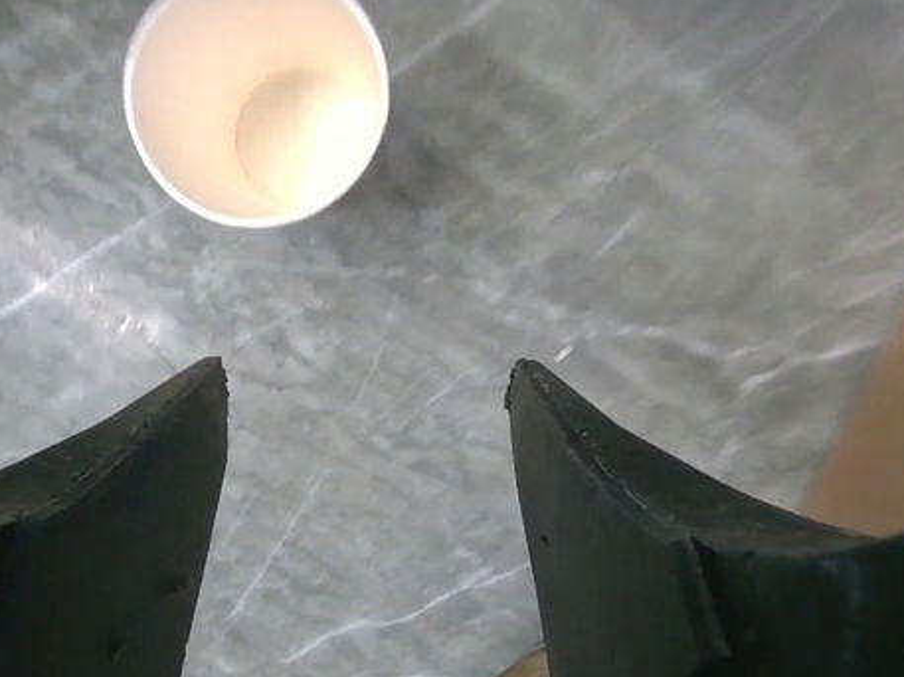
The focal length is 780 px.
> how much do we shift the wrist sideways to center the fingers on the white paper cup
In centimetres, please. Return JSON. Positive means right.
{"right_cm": -5.8}
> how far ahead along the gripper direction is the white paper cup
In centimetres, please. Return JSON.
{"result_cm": 20.8}
